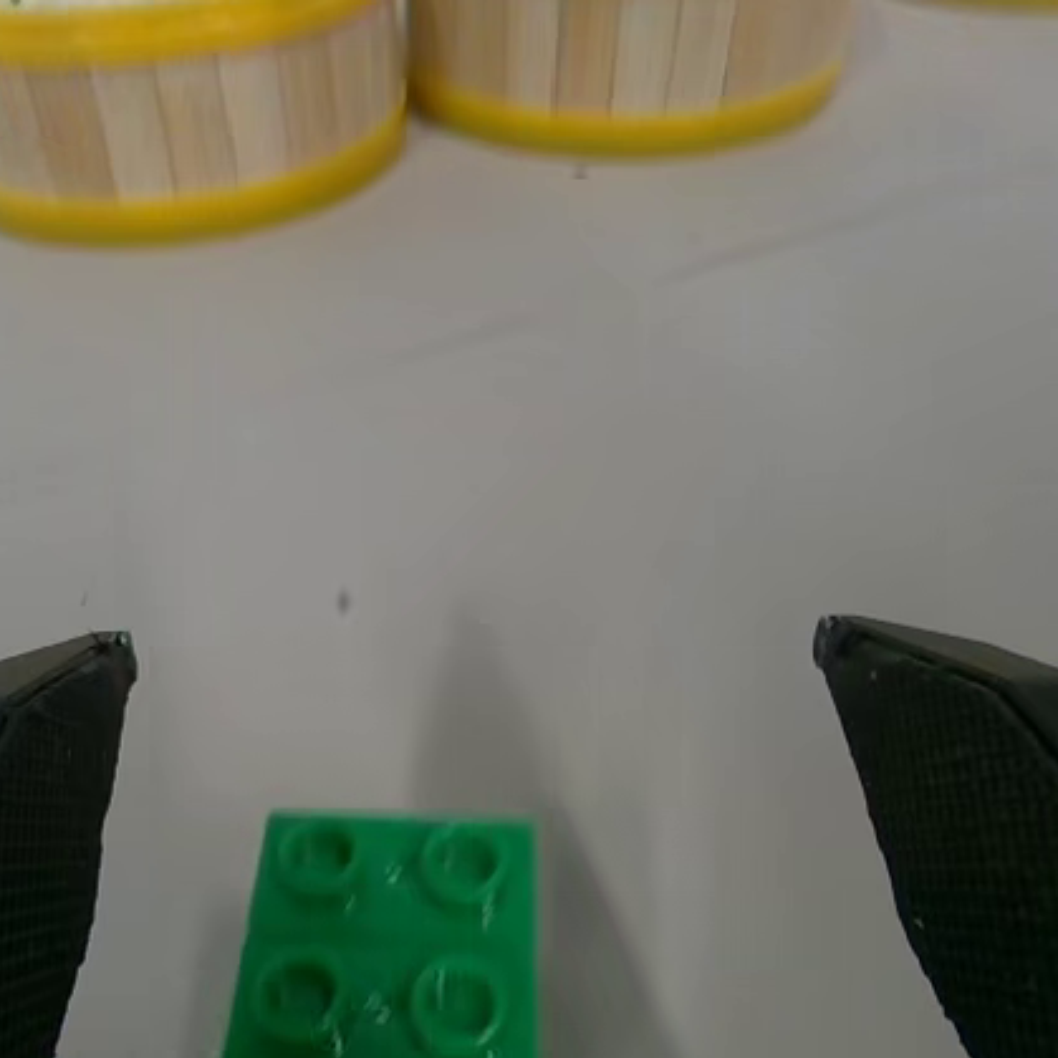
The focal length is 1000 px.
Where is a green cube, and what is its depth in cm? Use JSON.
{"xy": [382, 1023], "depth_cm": 10.5}
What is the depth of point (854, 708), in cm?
9.4
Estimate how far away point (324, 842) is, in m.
0.119
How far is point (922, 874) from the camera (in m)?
0.083
